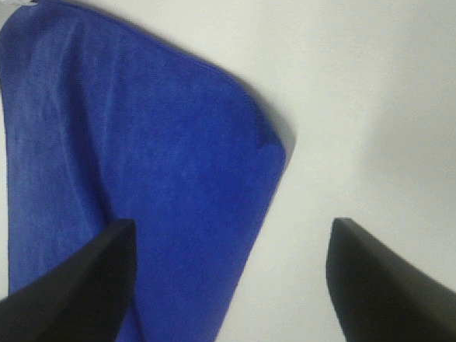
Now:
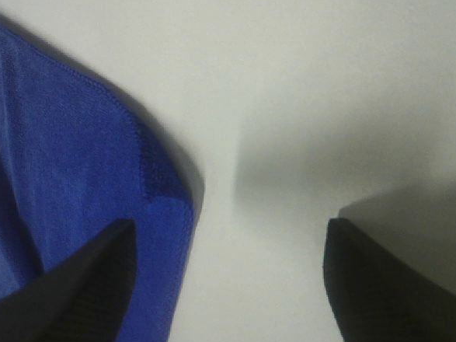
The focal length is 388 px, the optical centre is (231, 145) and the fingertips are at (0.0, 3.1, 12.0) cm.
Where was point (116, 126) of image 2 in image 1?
[226, 100]
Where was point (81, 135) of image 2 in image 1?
[188, 110]
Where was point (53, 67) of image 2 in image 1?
[171, 57]
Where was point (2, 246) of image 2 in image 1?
[82, 201]
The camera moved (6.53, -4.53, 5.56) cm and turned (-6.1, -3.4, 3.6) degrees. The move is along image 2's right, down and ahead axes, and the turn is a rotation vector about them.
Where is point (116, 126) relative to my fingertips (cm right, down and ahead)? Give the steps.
Match in image 1: (226, 100)
Lens distortion: small
Without the rotation = (226, 100) rotated by (6.1, 3.4, -3.6) degrees = (245, 57)
Parallax in x = 245 − 116 = 129 px
Pixels from centre = 245 − 231 = 14 px
Depth = (focal length × move right − pixels from centre × move ahead) ÷ parallax = (388 × 6.53 − 14 × 5.56) ÷ 129 = (2533.64 − 77.84) ÷ 129 = 2455.8 ÷ 129 = 19.0 cm
Right of the camera = (x − centre x) × depth ÷ focal length = (116 − 231) × 19.0 ÷ 388 = -5.6 cm
Down from the camera = (y − centre y) × depth ÷ focal length = (126 − 145) × 19.0 ÷ 388 = -0.9 cm
Offset = (right, down, depth) − fingertips = (-5.6, -0.9, 19.0) − (0.0, 3.1, 12.0) = (-5.6, -4.0, 7.0) cm
Would the fingertips close on that exact spot? no
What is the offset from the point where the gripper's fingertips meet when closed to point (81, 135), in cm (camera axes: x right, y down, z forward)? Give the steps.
Match in image 1: (188, 110)
Lens distortion: small
Without the rotation = (188, 110) rotated by (6.1, 3.4, -3.6) degrees = (207, 70)
Parallax in x = 207 − 81 = 126 px
Pixels from centre = 207 − 231 = -24 px
Depth = (focal length × move right − pixels from centre × move ahead) ÷ parallax = (388 × 6.53 − (-24) × 5.56) ÷ 126 = (2533.64 − (-133.44)) ÷ 126 = 2667.08 ÷ 126 = 21.2 cm
Right of the camera = (x − centre x) × depth ÷ focal length = (81 − 231) × 21.2 ÷ 388 = -8.2 cm
Down from the camera = (y − centre y) × depth ÷ focal length = (135 − 145) × 21.2 ÷ 388 = -0.5 cm
Offset = (right, down, depth) − fingertips = (-8.2, -0.5, 21.2) − (0.0, 3.1, 12.0) = (-8.2, -3.6, 9.2) cm
Would the fingertips close on that exact spot? no
